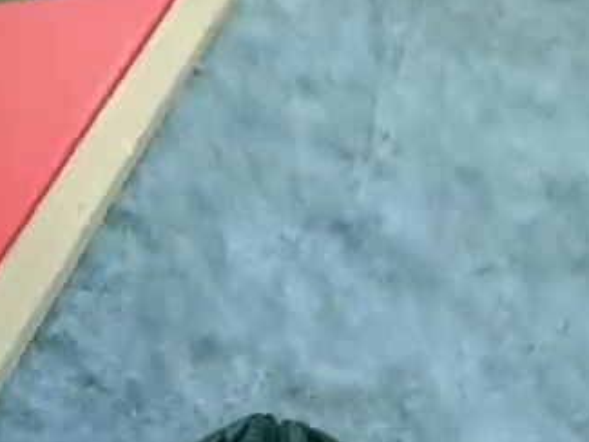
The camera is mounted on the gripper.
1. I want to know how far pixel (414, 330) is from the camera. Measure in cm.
17.3 cm.
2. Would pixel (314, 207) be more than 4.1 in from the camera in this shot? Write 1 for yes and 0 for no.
1
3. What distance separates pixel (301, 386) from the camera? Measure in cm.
16.3 cm.
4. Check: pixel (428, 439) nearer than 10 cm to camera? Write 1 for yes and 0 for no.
0
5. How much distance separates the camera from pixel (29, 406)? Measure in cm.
15.0 cm.
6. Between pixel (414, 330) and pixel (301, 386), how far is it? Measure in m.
0.028 m.
